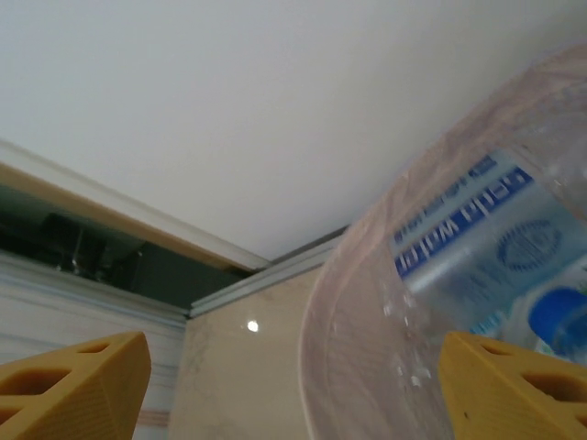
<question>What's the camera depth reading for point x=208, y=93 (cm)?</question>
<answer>48.6</answer>
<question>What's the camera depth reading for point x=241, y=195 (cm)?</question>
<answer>67.5</answer>
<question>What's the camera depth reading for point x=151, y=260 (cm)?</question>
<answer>368.8</answer>
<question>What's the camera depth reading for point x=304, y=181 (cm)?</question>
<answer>63.3</answer>
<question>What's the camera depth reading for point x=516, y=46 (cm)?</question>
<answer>41.7</answer>
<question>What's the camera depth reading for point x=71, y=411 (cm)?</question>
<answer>6.4</answer>
